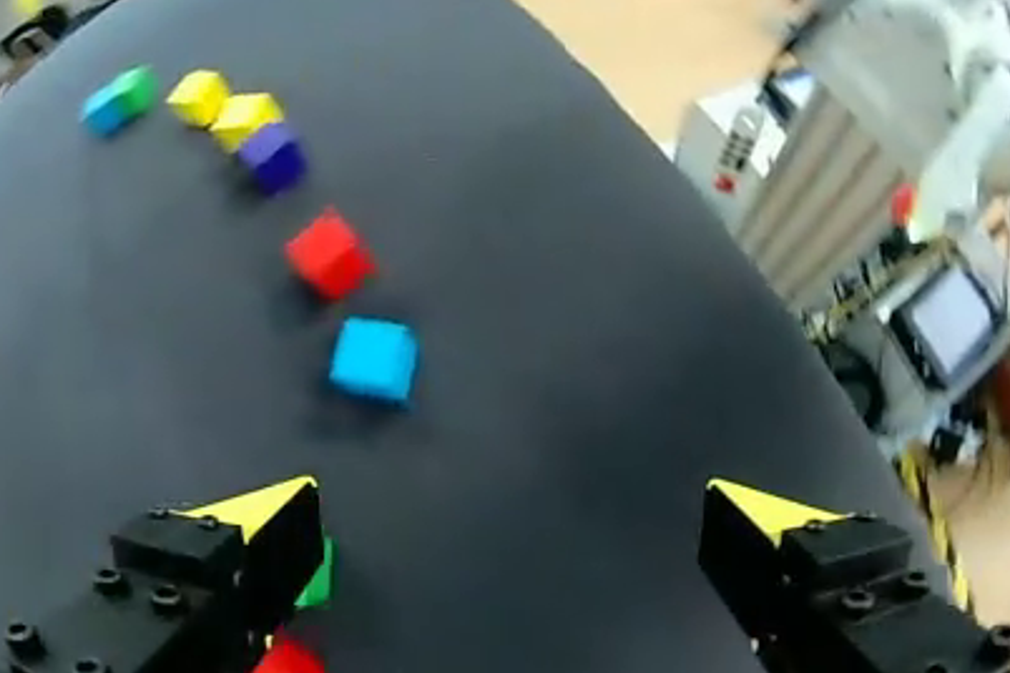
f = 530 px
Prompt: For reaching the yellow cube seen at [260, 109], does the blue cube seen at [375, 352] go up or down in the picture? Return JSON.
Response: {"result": "up"}

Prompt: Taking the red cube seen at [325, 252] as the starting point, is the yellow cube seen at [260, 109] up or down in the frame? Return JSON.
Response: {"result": "up"}

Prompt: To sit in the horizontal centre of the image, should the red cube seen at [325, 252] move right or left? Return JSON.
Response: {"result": "right"}

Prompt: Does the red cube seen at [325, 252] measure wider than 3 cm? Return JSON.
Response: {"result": true}

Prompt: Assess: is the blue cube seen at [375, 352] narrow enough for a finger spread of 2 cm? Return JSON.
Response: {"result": false}

